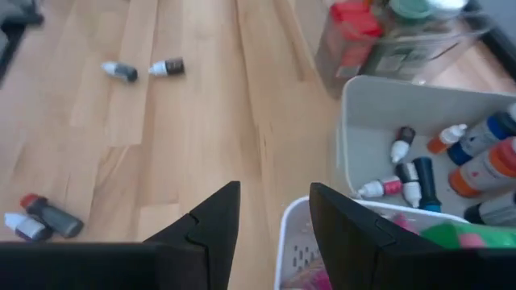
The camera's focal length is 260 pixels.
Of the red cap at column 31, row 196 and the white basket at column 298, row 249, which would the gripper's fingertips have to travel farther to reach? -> The red cap
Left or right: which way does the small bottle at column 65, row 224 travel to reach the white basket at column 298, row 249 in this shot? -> Right
